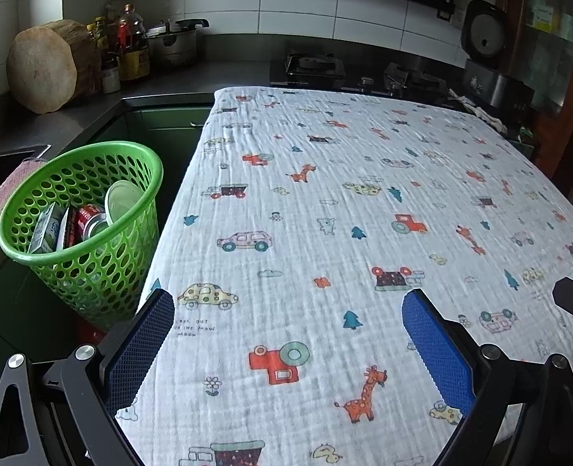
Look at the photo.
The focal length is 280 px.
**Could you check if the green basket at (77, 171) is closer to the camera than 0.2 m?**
no

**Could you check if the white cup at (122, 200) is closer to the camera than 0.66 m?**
yes

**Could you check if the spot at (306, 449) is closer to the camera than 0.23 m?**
yes

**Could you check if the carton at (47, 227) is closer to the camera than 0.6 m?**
yes

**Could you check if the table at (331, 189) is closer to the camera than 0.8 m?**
yes

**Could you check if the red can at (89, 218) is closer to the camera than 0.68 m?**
yes

